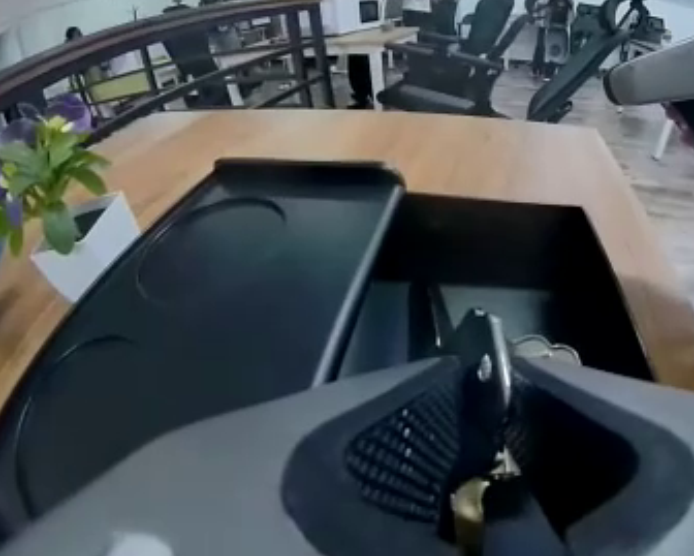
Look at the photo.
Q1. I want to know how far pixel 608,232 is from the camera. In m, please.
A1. 0.205 meters

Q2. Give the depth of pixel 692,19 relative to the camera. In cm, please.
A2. 135.7 centimeters

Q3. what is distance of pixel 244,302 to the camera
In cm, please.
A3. 14.5 centimeters

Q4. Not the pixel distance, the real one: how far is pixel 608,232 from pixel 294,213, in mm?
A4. 254 millimeters

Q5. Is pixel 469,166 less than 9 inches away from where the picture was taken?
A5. nope

